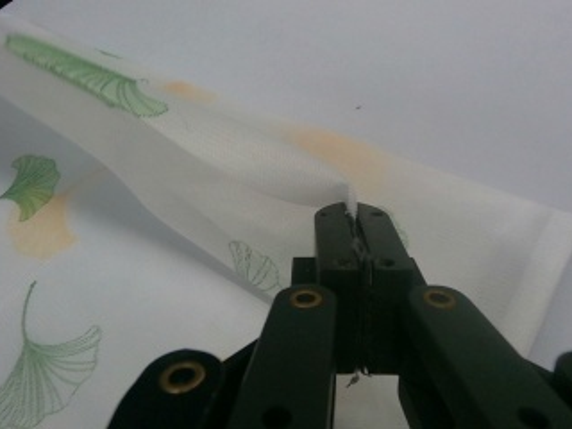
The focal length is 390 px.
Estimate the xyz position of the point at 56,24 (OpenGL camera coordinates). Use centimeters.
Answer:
(-17.2, 14.3, -30.4)

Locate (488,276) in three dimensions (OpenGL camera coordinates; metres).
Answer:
(0.071, -0.022, -0.130)

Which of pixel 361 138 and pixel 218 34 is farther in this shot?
pixel 218 34

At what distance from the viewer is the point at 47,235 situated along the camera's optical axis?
0.196 m

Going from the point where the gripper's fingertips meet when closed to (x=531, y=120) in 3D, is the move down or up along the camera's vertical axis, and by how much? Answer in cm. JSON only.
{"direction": "up", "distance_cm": 4.8}

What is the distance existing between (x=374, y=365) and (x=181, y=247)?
0.371 ft

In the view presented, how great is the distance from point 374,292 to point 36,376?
0.147 metres

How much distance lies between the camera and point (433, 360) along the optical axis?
61 mm

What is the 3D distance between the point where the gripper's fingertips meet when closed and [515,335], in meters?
0.065

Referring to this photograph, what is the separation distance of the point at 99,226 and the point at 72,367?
0.209ft

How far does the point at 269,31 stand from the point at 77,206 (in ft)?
0.487

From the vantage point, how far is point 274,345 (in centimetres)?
6.2

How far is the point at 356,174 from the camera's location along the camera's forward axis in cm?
16.8

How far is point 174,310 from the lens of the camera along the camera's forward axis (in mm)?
157

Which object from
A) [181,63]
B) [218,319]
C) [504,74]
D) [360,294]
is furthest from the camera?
[181,63]

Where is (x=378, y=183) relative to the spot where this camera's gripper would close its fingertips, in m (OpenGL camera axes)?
(0.022, 0.020, -0.052)

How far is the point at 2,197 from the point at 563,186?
10.61 inches

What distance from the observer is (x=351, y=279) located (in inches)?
3.20

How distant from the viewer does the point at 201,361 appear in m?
0.063

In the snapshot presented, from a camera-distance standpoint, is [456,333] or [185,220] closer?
[456,333]

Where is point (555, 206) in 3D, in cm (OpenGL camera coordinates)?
(10.1, 0.3, -13.8)

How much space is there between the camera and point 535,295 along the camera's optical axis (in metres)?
0.123

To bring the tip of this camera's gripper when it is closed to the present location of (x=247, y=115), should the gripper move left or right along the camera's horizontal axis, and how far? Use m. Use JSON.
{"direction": "left", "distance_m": 0.037}

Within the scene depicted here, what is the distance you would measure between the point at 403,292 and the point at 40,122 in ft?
0.823

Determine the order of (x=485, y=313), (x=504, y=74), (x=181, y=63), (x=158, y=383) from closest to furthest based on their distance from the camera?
(x=158, y=383)
(x=485, y=313)
(x=504, y=74)
(x=181, y=63)

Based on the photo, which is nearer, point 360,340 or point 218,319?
point 360,340

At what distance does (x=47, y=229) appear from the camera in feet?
0.648
